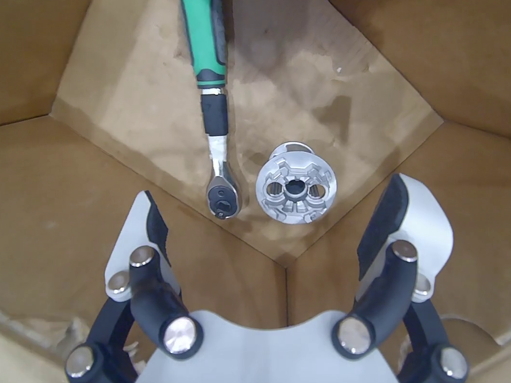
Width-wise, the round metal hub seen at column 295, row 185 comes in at 5.7 cm.
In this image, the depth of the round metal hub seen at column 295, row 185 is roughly 17.1 cm.
